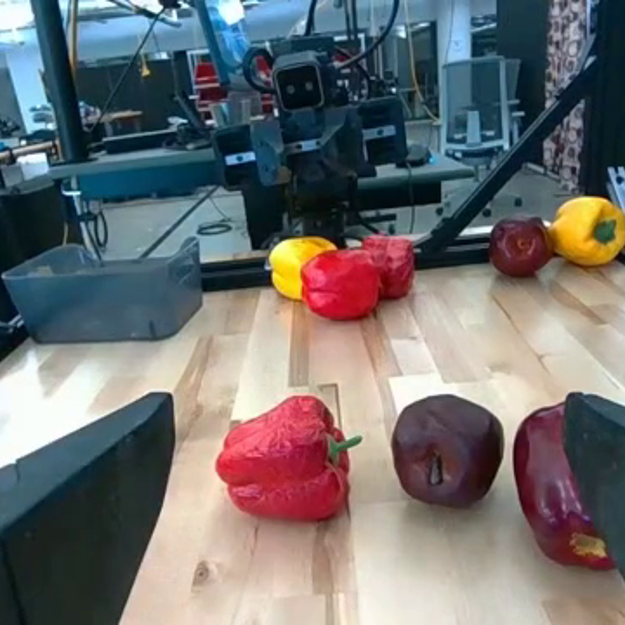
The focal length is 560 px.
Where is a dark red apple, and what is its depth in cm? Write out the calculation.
Position in the image: (448, 436)
Edges: (447, 396), (447, 506)
Apparent size = 506 - 396 = 110 px
Actual size ~ 6.1 cm
Depth = focal length * actual size / apparent size = 560 * 6.1 / 110 = 31.1 cm
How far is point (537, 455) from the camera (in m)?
0.28
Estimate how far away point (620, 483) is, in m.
0.09
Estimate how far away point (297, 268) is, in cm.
65.5
